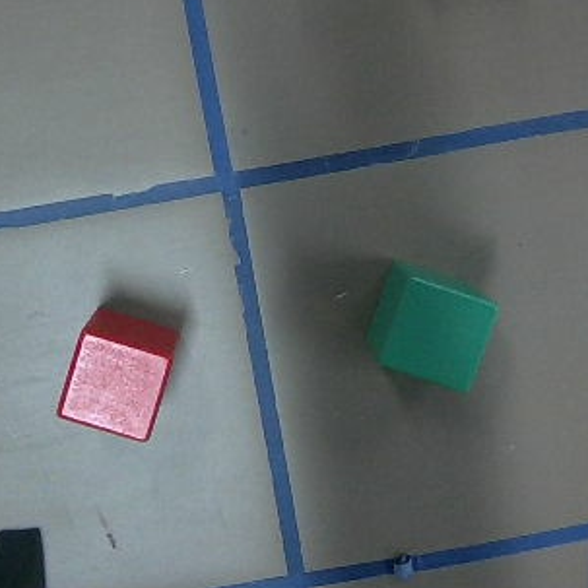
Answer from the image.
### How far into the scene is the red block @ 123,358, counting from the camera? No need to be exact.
Approximately 46 cm

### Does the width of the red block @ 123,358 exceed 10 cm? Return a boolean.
False

